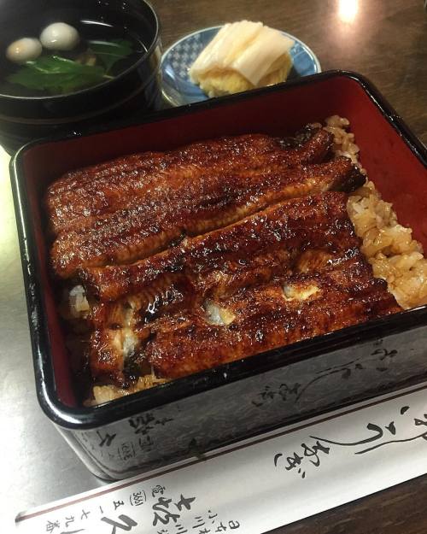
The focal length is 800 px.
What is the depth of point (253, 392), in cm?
32.4
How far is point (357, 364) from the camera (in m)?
0.334
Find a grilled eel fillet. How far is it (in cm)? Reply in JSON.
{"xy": [234, 292], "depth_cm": 36.5}
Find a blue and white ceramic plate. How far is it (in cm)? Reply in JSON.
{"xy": [195, 46], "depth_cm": 51.9}
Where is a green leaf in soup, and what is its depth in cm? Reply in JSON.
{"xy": [56, 75], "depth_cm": 43.3}
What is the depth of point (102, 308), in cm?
36.0
